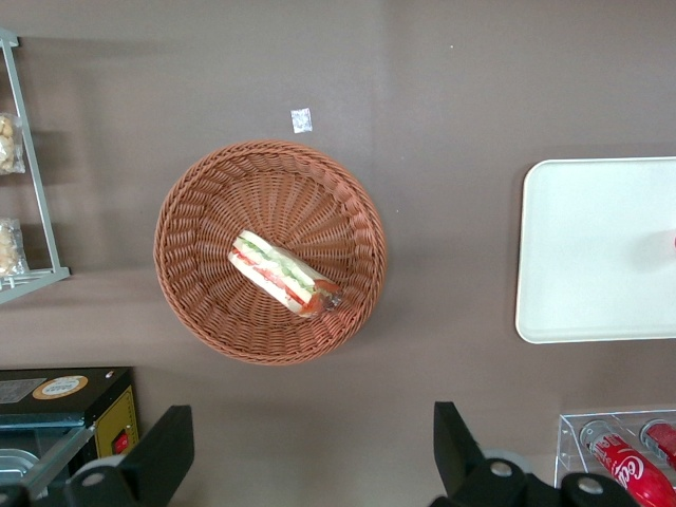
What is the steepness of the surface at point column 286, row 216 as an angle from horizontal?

about 1°

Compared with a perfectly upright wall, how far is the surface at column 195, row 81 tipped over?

about 90°

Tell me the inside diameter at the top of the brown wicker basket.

about 27.3 cm

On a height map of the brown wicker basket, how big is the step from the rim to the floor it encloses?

about 4.6 cm

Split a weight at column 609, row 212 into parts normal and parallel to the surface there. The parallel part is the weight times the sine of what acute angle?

about 1°

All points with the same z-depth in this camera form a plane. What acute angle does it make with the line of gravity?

about 79°

